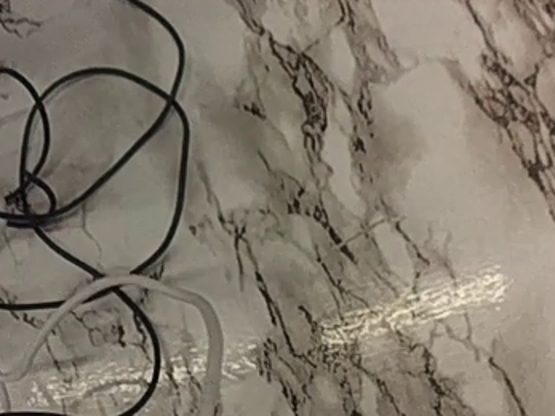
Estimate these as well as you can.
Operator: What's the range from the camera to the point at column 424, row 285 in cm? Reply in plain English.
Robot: From the lens, the point at column 424, row 285 is about 16.8 cm away.
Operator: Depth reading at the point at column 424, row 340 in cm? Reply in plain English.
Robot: The range from the camera to the point at column 424, row 340 is 16.4 cm.
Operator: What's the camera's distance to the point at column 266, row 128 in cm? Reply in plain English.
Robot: From the viewpoint of this photo, the point at column 266, row 128 is 18.0 cm away.
